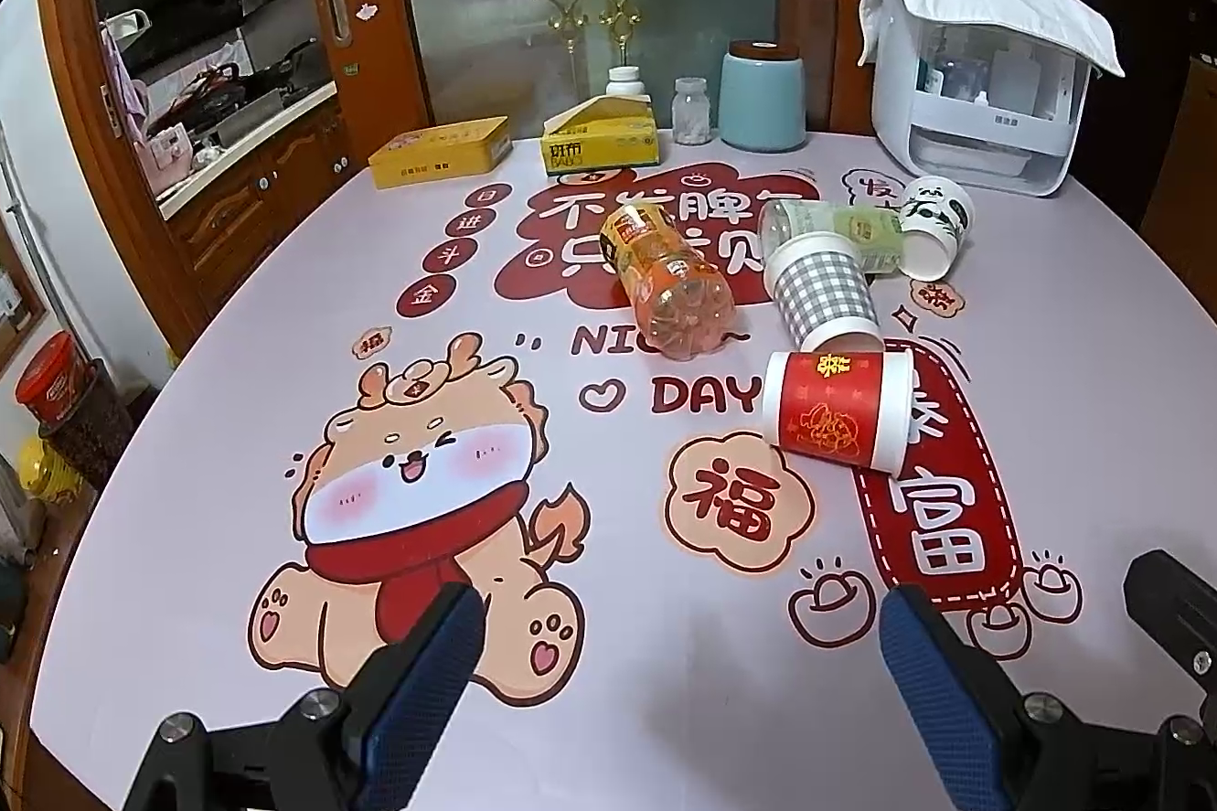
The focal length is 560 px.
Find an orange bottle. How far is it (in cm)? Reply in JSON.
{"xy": [671, 279], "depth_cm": 33.9}
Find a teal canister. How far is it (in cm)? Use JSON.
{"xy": [763, 96], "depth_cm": 57.6}
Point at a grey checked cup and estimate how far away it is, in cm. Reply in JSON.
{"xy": [822, 293], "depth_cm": 33.2}
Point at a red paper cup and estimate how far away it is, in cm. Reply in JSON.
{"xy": [838, 411], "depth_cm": 27.8}
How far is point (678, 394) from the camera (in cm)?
35.8
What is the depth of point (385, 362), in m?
0.393
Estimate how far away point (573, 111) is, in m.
0.563
